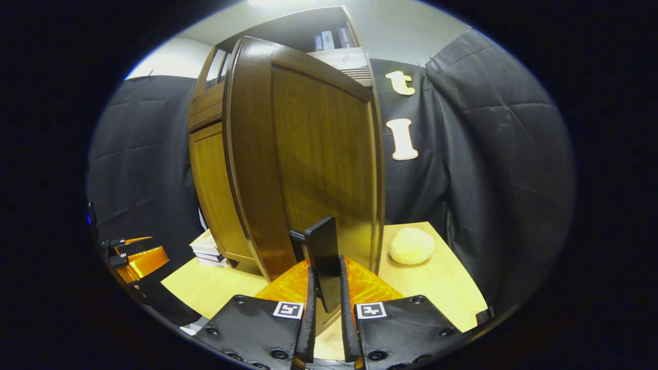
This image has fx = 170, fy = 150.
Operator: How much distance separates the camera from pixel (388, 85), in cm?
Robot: approximately 88.3cm
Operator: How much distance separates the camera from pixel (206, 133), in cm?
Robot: approximately 35.1cm
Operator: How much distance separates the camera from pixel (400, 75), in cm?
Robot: approximately 85.7cm
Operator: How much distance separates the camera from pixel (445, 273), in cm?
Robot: approximately 39.4cm
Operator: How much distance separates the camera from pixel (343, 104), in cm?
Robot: approximately 20.8cm
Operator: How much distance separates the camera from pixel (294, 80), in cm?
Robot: approximately 13.4cm
